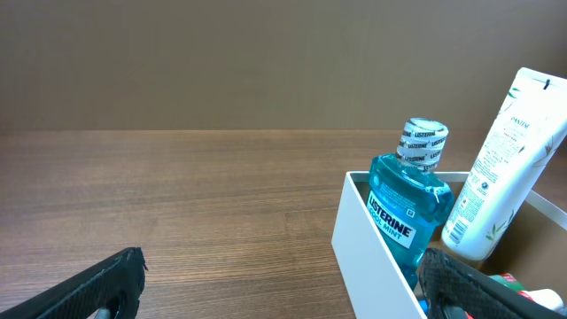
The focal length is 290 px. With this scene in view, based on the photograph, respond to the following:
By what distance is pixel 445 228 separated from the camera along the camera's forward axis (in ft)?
1.047

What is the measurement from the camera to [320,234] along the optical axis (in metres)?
0.357

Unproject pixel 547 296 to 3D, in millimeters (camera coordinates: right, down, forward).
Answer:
(218, 112, 235)

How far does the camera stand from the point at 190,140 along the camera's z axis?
0.555 metres

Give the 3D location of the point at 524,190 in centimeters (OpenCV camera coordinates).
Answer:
(21.3, 2.6, 25.2)

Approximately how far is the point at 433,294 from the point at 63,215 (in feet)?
1.370

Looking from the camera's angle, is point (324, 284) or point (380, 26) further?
point (380, 26)

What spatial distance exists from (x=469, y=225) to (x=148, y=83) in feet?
1.793

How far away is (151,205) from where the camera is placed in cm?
38.3

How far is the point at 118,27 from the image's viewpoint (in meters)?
0.480

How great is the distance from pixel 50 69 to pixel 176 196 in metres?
0.344

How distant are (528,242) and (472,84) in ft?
1.555

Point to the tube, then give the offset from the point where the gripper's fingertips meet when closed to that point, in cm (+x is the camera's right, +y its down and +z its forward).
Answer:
(505,159), offset (19.9, -3.4, 15.9)

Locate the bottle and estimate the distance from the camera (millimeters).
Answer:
(407,208), 231 millimeters

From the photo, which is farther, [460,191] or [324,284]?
[460,191]

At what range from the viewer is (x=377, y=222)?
267 mm

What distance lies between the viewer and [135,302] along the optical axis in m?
0.090

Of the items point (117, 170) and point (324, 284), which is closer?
point (324, 284)

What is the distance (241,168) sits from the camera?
0.476 meters
